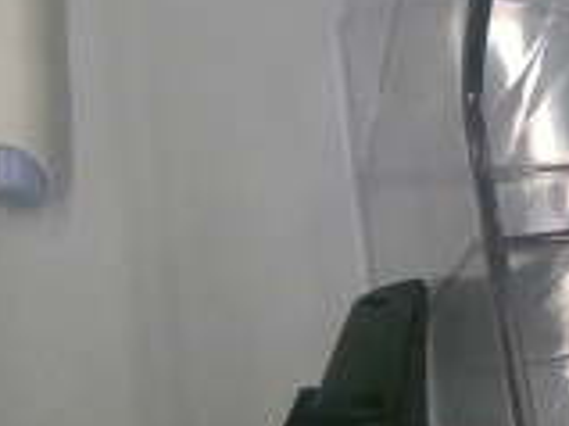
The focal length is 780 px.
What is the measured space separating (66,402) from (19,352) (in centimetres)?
1.3

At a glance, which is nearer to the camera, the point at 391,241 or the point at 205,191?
the point at 391,241

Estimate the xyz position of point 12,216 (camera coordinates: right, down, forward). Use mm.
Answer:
(-52, 1, 168)

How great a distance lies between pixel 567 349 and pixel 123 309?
9.3 cm

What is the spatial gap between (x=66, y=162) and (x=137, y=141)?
0.048 ft

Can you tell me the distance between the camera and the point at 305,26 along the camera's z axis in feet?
0.61

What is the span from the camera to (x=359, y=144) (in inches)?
6.87

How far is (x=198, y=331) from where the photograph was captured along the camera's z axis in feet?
0.53

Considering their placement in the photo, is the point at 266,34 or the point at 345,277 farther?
the point at 266,34

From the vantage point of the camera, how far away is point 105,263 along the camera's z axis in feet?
0.54

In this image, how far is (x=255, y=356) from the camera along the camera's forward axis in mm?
159

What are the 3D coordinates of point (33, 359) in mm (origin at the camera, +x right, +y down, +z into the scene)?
(-46, 28, 157)

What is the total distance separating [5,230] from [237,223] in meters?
0.04

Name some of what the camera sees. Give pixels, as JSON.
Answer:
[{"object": "clear wall", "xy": [499, 309]}]

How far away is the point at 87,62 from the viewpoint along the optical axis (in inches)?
7.11

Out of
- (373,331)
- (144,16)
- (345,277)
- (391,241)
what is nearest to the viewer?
(373,331)

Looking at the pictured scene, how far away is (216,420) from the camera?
15.4cm

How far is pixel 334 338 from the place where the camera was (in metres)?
0.16
